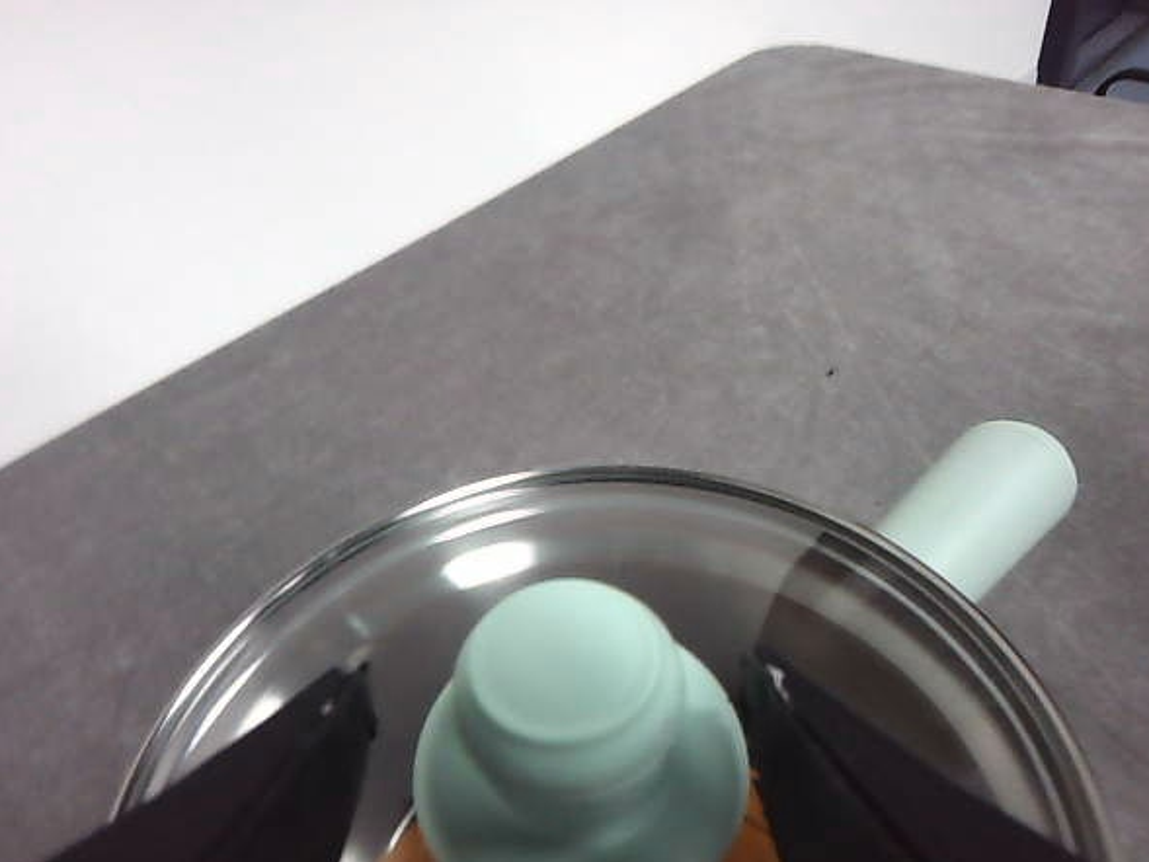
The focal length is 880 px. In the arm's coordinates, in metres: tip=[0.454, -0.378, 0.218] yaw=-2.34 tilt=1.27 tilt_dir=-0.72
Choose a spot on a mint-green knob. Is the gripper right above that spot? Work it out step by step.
Mint-green knob: pixel (576, 751)
Going straight down, the gripper lands at: (566, 682)
Error right in the picture ~ 0.002 m
Error up in the picture ~ -0.013 m
Picture right, in the arm's axes = (cos(yaw), sin(yaw)) = (cos(-2.34), sin(-2.34)) = (-0.696, -0.718)
Picture up, in the arm's axes = (-sin(yaw), cos(yaw)) = (0.718, -0.696)
Move = error right * picture right + error up * picture up = 0.002 * (-0.696, -0.718) + (-0.013) * (0.718, -0.696) = (-0.011, 0.008) m
Target = tip + move = (0.454, -0.378) + (-0.011, 0.008) = (0.443, -0.370) m
Length of the move = sqrt((-0.011)**2 + 0.008**2) = 0.014 m
Lined up (within 0.02 m)? 0.014 < 0.02, so yes
